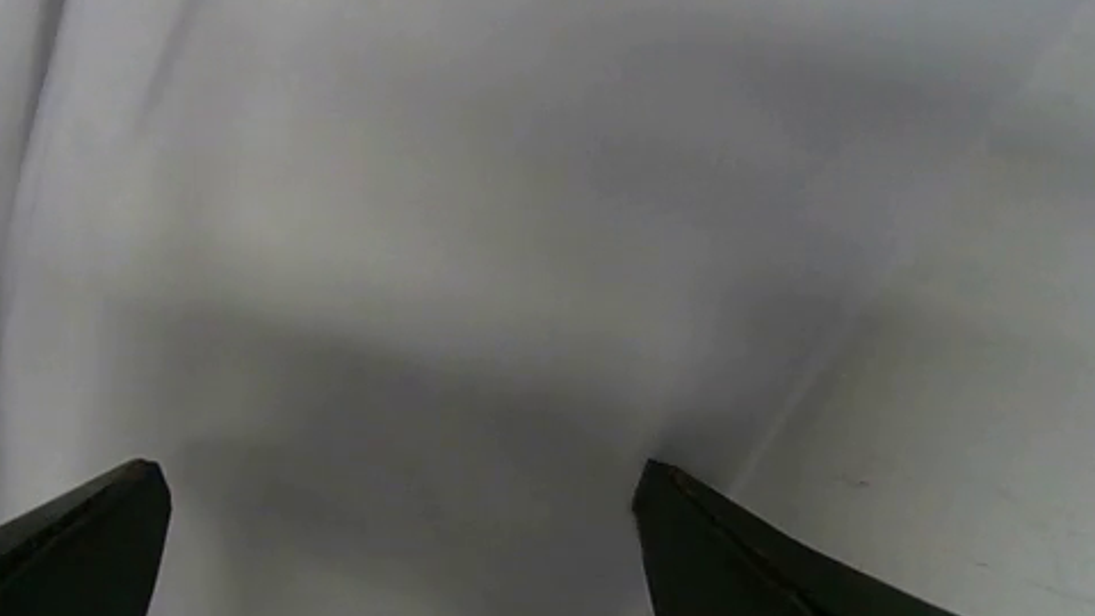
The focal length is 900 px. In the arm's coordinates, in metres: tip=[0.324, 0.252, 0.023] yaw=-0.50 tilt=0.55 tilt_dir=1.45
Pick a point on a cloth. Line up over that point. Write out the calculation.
Cloth: at (398, 181)
Spot straight below the gripper: (417, 461)
Error right in the image ≈ -0.002 m
Error up in the image ≈ 0.049 m
Image right, in the arm's axes = (cos(yaw), sin(yaw)) = (cos(-0.50), sin(-0.50)) = (0.878, -0.479)
Image up, in the arm's axes = (-sin(yaw), cos(yaw)) = (0.479, 0.878)
Move = error right · image right + error up · image up = -0.002 · (0.878, -0.479) + 0.049 · (0.479, 0.878) = (0.022, 0.044) m
New position = tip + move = (0.324, 0.252) + (0.022, 0.044) = (0.346, 0.296) m
Length of the move = √(0.022² + 0.044²) = 0.049 m
Lined up before moving (within 0.02 m)? 0.049 ≥ 0.02, so no
